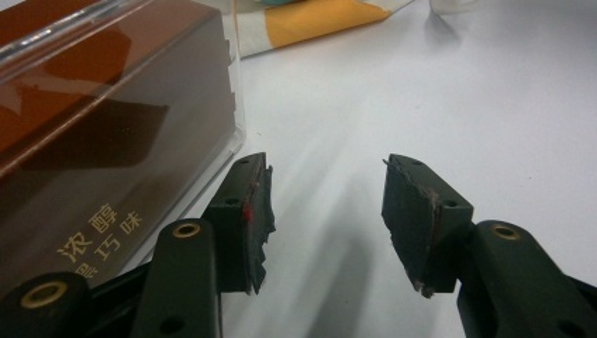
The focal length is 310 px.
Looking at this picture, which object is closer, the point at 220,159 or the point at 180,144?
the point at 180,144

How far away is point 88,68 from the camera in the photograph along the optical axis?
68 millimetres

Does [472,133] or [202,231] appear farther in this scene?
[472,133]

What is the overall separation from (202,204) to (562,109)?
0.667ft

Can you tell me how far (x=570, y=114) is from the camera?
0.17 metres

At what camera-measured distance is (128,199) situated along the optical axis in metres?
0.09

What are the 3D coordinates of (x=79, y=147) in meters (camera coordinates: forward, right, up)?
(0.067, -0.049, 0.005)

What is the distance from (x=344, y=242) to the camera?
119 millimetres

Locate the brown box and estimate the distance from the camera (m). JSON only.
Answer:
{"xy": [106, 127], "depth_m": 0.072}

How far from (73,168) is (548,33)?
0.980 ft

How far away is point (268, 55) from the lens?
0.18 metres

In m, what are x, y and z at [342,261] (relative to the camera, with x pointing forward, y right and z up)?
(0.115, 0.017, -0.035)

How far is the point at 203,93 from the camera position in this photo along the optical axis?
10.2 centimetres

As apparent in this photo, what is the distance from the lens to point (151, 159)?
9.0cm

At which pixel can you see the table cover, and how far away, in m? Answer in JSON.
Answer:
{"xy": [456, 92], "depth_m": 0.177}

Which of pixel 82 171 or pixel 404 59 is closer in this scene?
pixel 82 171

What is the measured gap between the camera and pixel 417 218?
0.08 m

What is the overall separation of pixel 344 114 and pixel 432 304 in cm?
9.5

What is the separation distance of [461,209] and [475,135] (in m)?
0.11
